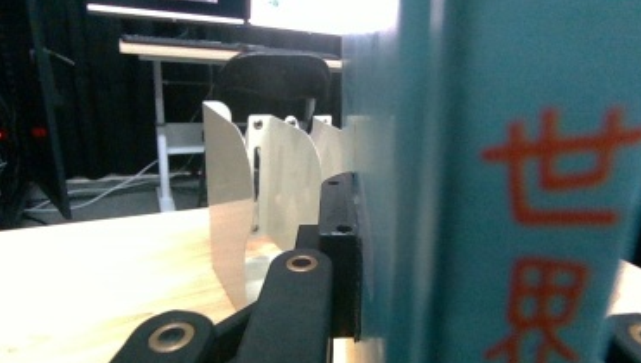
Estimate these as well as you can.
How far does the spot at (216, 211) lie from the point of view of this shot? 34.4 cm
Find the depth of the spot at (173, 272). 38.5 cm
How far is the spot at (260, 261) from me, looking through this camera? 41.2 cm
Using depth, how far is the spot at (42, 289) from the spot at (113, 239)? 9.5 cm
